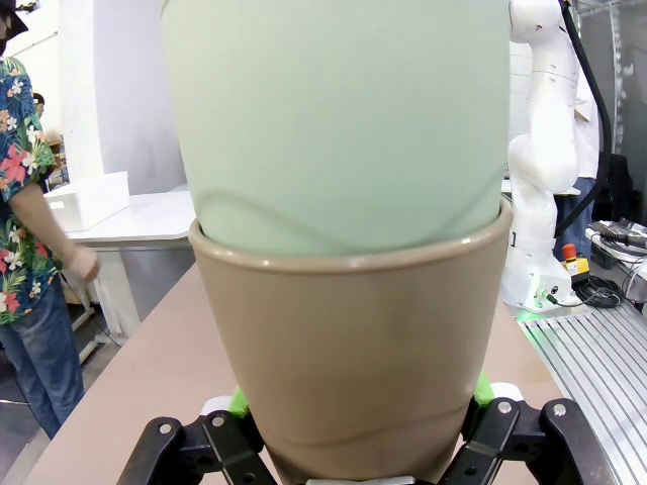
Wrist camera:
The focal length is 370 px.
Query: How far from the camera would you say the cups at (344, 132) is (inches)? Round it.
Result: 2
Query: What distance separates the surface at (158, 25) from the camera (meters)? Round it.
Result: 1.96
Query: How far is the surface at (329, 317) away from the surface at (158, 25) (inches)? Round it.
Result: 105
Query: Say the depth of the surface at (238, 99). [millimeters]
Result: 53
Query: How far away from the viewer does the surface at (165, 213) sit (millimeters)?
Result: 1243
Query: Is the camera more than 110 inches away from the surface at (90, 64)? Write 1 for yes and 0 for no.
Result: 0
